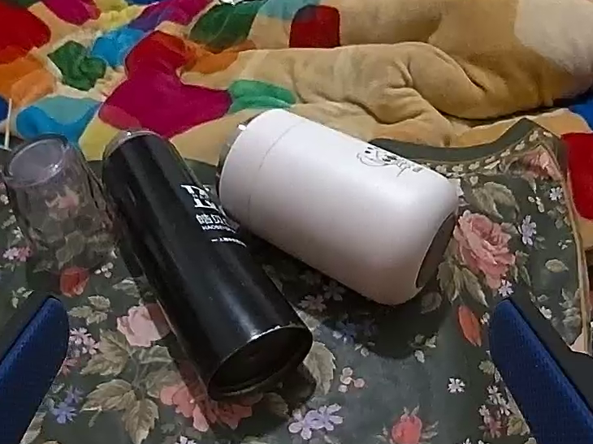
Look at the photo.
- With the white tumbler at [363, 214] as the reference, is the black tumbler at [241, 335] down or up on screen?
= down
- From what you can see, is the black tumbler at [241, 335] narrow enough to fit between fingers opened to 3 cm? Answer yes or no.
= no
- Which direction, right or left, gets the white tumbler at [363, 214] over to the black tumbler at [241, 335]?
= left
